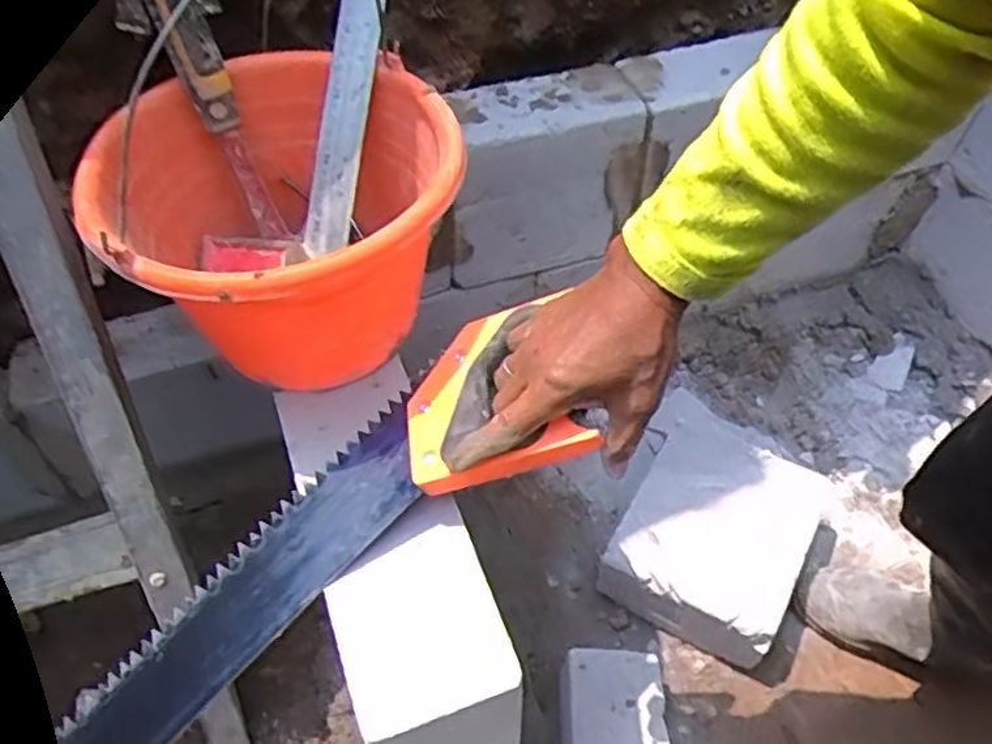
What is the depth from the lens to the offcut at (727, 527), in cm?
96.1
